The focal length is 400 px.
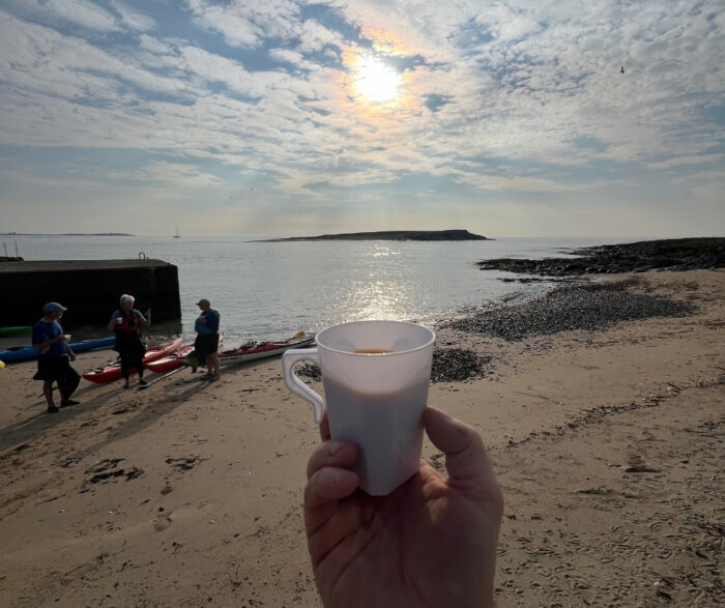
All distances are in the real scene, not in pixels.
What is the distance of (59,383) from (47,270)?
42.0ft

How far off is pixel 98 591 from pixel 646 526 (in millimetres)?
4790

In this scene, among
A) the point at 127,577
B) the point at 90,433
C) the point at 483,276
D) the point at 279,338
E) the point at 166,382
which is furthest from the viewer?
the point at 483,276

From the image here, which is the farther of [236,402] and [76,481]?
[236,402]

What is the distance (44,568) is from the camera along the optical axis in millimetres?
3787

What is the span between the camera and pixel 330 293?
32500 millimetres

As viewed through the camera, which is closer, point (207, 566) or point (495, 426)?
point (207, 566)

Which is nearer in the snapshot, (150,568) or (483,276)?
(150,568)

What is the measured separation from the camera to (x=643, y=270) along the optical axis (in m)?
35.5

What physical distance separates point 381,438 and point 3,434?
9.10 m

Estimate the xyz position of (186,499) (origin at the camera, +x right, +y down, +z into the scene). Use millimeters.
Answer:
(-2062, 2299, 4715)

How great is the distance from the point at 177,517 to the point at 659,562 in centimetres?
452

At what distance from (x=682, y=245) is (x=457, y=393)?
202 ft

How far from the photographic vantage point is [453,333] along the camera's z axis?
14.8m

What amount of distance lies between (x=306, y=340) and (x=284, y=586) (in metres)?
9.81

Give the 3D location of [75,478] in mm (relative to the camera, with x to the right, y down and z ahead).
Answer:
(-3955, 2394, 5523)

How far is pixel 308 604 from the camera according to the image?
314cm

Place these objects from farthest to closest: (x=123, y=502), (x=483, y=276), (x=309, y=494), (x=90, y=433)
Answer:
(x=483, y=276), (x=90, y=433), (x=123, y=502), (x=309, y=494)

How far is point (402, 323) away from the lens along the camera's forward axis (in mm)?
1805

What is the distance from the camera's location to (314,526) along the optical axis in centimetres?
171

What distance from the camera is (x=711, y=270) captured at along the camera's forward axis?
2806 centimetres

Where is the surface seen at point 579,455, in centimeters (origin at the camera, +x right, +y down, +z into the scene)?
(268, 187, 495)

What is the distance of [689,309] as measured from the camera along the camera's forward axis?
15.4 meters
